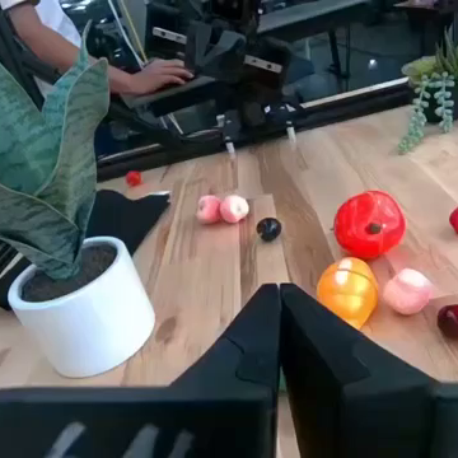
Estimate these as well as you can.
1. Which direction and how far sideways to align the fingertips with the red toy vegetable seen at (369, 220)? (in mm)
Close to 94mm to the right.
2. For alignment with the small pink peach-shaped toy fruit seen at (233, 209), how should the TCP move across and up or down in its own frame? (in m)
Go 0.023m to the left and 0.091m down.
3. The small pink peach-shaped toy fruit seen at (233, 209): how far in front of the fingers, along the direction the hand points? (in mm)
Something like 361mm.
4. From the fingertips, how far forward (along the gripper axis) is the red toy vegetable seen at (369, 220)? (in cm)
23.1cm more.
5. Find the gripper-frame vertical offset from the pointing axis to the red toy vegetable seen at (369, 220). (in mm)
You'd move 59mm down.
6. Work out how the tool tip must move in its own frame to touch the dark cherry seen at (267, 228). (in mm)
It's 14mm to the right, 94mm down and 307mm forward.
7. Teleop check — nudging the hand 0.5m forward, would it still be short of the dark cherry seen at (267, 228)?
no
